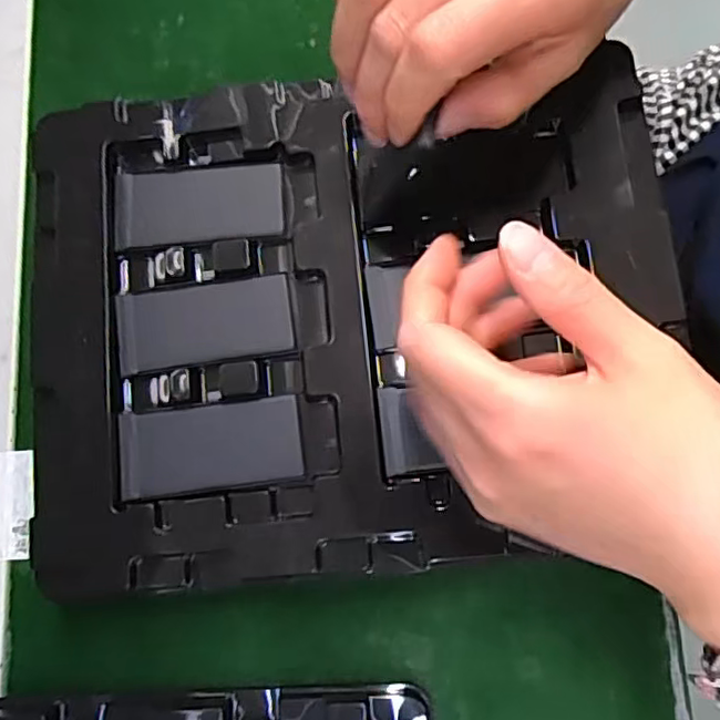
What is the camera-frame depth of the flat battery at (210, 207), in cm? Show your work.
Edge pixels: (114, 212), (283, 200)
Real size across the line of sight ≈ 7.6 cm
Size in pixels = √((283 - 114)² + (212 - 200)²) = 169 px
Focal length ≈ 660 px
Depth = focal length × real size / size in pixels = 660 × 7.6 / 169 = 29.7 cm
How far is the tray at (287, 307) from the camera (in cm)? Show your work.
Edge pixels: (33, 320), (686, 320)
Real size across the line of sight ≈ 28.4 cm
Size in pixels = 686 - 33 = 653 px
Depth = focal length × real size / size in pixels = 660 × 28.4 / 653 = 28.7 cm
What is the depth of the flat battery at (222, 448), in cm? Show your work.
Edge pixels: (119, 458), (300, 438)
Real size across the line of sight ≈ 7.7 cm
Size in pixels = √((300 - 119)² + (458 - 438)²) = 182 px
Depth = focal length × real size / size in pixels = 660 × 7.7 / 182 = 27.9 cm
